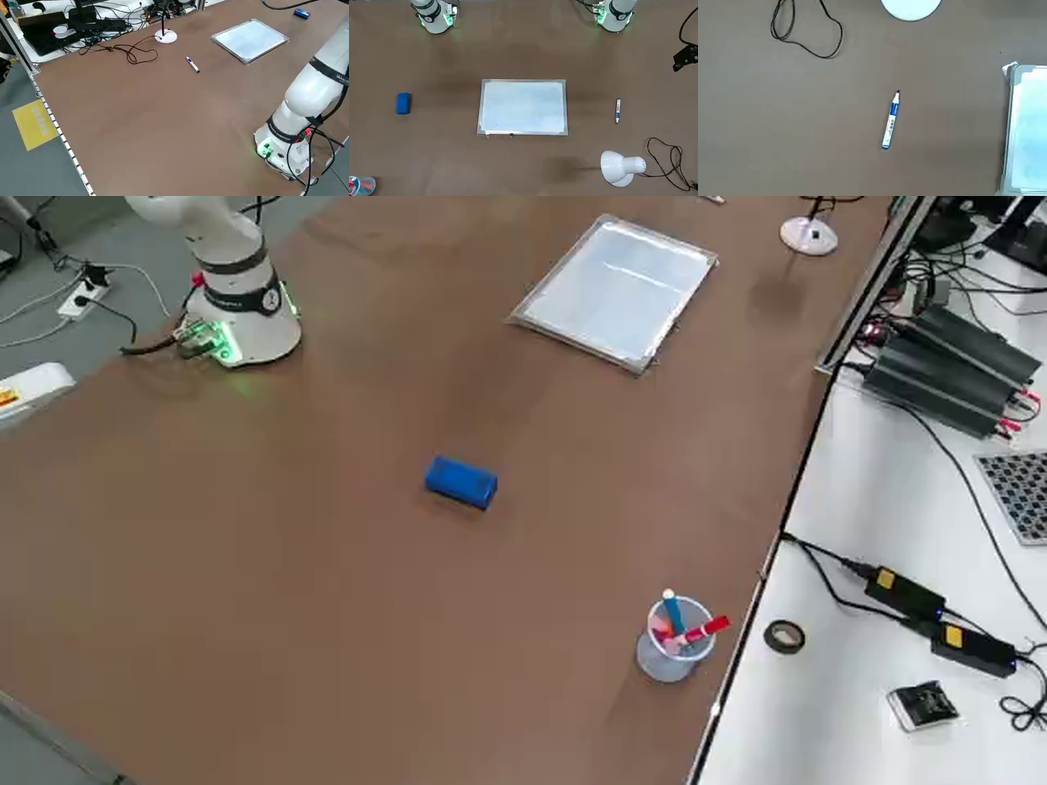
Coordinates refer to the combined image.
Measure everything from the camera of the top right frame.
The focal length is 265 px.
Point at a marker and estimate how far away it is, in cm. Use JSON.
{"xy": [890, 122], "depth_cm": 59.4}
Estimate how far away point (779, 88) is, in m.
0.609
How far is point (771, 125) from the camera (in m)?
0.620
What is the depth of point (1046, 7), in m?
0.562
